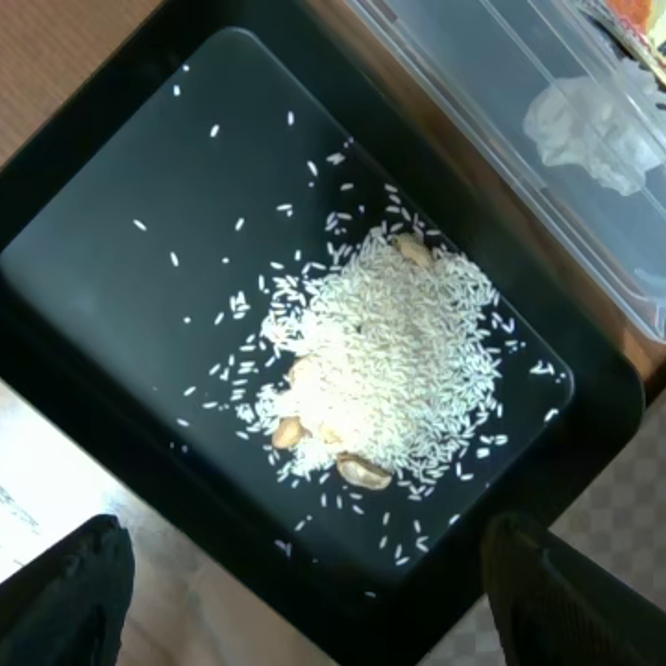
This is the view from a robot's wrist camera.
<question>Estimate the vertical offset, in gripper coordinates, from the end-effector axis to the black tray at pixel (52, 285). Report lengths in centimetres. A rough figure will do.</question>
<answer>3 cm down.</answer>
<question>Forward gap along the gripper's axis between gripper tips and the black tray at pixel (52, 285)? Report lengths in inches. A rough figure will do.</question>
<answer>Roughly 7 in.</answer>
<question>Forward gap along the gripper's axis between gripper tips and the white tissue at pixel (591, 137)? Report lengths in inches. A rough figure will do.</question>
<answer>Roughly 7 in.</answer>
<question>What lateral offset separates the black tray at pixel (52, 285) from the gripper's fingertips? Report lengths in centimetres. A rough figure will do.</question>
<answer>11 cm left.</answer>
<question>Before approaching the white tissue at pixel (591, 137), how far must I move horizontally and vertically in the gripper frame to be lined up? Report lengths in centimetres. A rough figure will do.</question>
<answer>11 cm right and 4 cm up.</answer>
